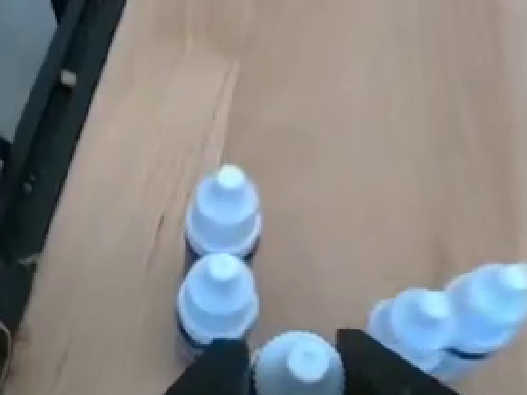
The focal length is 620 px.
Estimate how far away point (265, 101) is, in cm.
20.5
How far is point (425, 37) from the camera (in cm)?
22.4
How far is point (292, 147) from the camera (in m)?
0.197
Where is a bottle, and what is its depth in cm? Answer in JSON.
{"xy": [217, 295], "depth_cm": 12.5}
